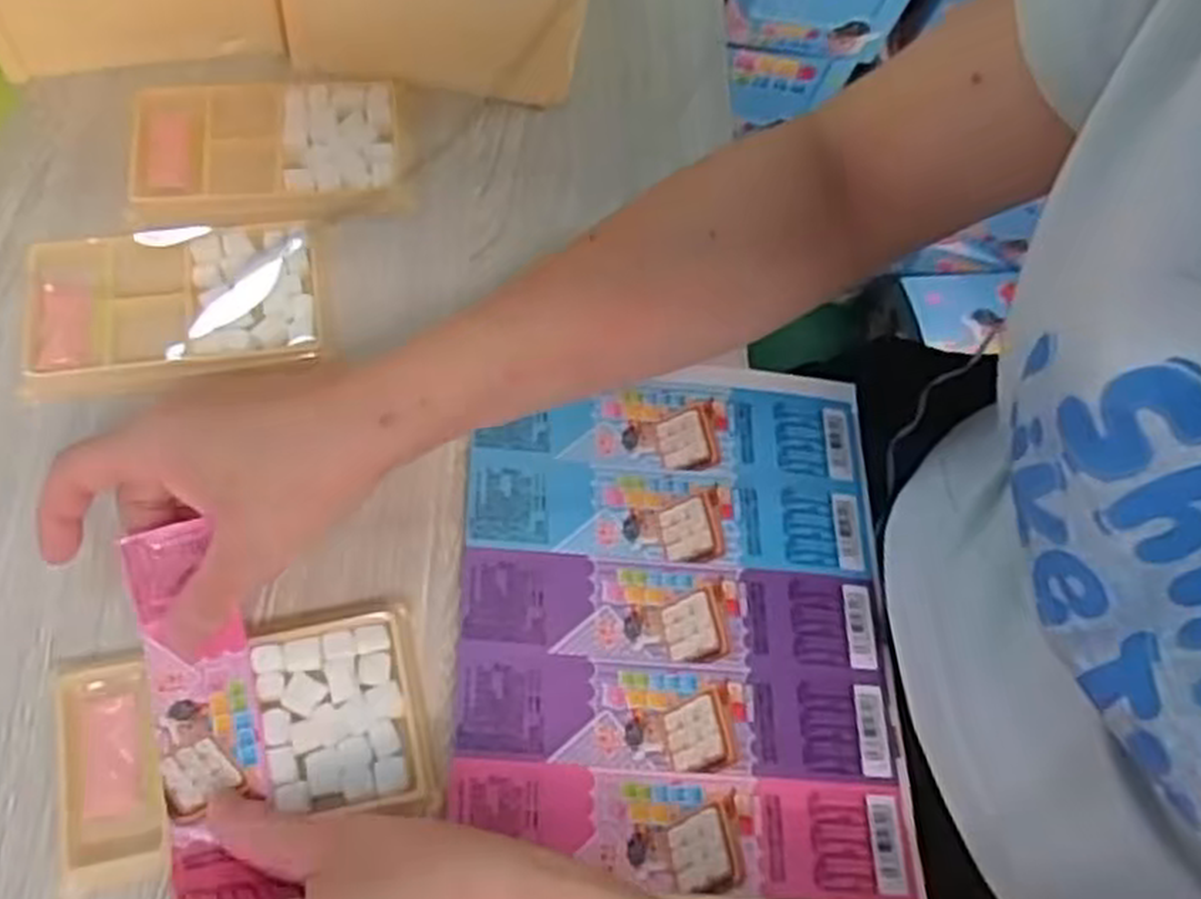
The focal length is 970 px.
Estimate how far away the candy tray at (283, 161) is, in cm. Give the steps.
Endpoints: (129, 154), (406, 150)
Real size ≈ 13.3 cm
Apparent size = √((406 - 129)² + (154 - 150)²) = 277 px
Distance from the camera = focal length · real size / apparent size = 970 · 13.3 / 277 = 46.6 cm
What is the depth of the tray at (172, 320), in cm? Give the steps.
Endpoints: (22, 322), (319, 290)
Real size ≈ 13.2 cm
Apparent size = √((319 - 22)² + (322 - 290)²) = 299 px
Distance from the camera = focal length · real size / apparent size = 970 · 13.2 / 299 = 42.8 cm
